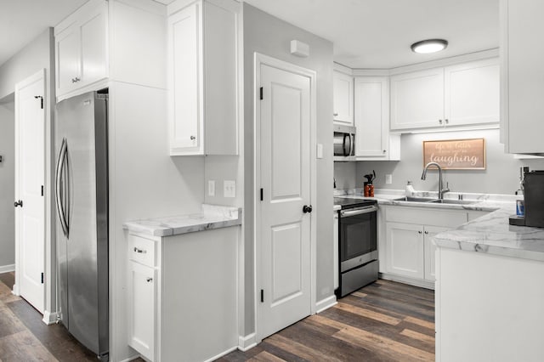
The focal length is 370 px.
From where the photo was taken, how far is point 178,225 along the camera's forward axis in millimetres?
2387

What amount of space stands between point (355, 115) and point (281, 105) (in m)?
1.78

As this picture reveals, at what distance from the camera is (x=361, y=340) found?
9.09 feet

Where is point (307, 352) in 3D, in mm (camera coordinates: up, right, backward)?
(-1189, 245, -2600)

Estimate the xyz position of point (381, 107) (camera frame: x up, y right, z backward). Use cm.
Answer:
(87, 129, -443)

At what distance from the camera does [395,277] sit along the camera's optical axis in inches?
164

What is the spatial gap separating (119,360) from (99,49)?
2091 mm

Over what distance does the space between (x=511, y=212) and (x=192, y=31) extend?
2.55 m

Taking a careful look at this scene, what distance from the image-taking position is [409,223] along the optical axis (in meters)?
3.99

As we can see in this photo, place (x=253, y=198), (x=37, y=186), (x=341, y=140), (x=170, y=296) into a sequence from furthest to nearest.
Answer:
(x=341, y=140) → (x=37, y=186) → (x=253, y=198) → (x=170, y=296)

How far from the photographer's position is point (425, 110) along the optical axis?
420 centimetres

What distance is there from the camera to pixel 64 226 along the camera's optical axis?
2.78m

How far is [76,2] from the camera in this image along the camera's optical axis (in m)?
2.68

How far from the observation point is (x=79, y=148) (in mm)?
2590

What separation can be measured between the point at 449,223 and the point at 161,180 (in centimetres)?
280

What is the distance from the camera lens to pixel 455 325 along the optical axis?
1.70m

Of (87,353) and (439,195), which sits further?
(439,195)

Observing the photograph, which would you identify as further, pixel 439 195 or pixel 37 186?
pixel 439 195

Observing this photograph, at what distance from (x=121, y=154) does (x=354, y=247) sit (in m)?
2.44

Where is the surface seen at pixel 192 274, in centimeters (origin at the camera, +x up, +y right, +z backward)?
(-61, -52, -243)

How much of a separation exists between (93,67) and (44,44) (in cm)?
103

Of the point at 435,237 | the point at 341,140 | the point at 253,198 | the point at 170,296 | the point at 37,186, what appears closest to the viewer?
the point at 435,237

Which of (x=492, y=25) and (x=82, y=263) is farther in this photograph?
(x=492, y=25)
